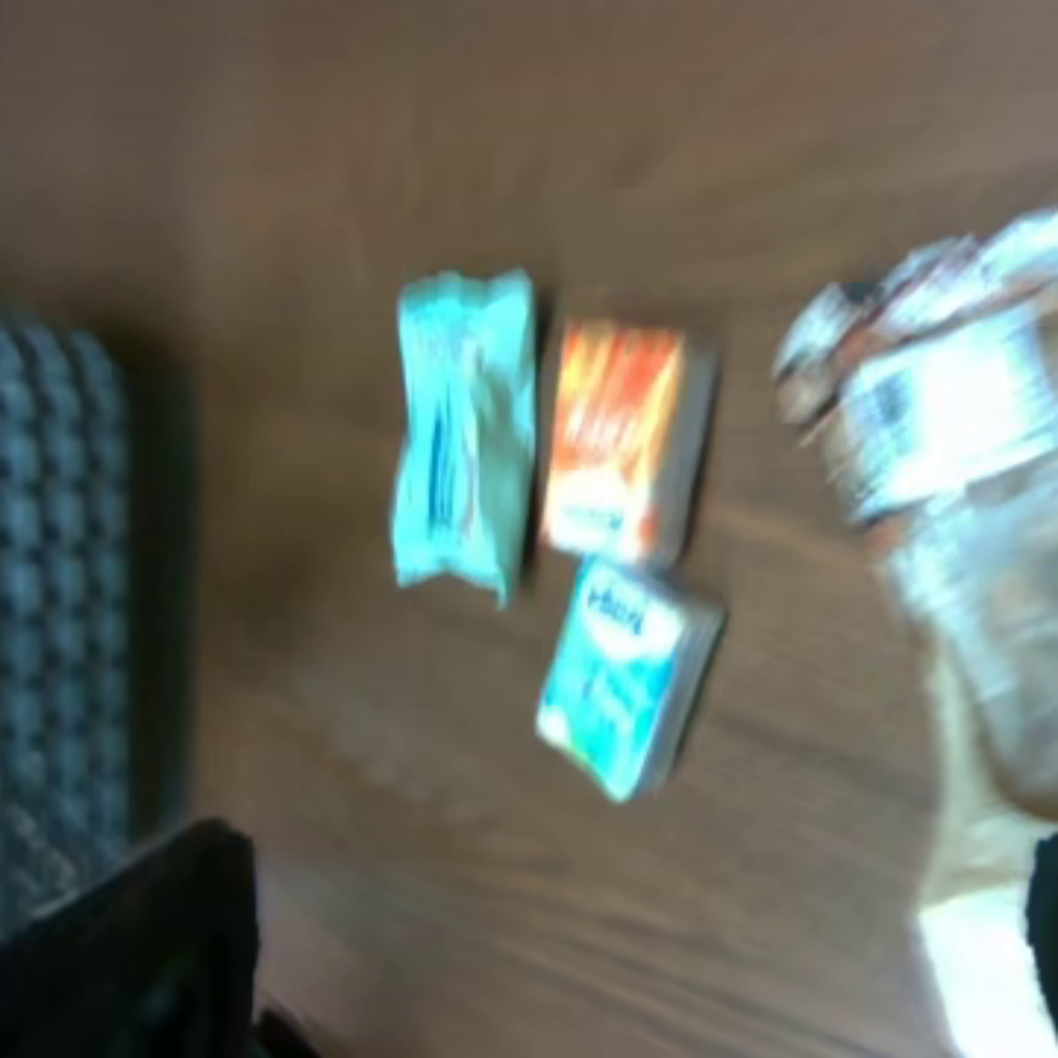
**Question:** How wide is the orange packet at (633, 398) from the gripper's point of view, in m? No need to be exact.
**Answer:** 0.05 metres

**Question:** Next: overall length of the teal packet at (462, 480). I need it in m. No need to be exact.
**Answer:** 0.12 metres

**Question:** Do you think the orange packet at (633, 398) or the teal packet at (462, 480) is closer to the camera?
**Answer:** the orange packet

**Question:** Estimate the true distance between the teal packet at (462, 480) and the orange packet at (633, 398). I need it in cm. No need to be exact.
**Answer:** 10 centimetres

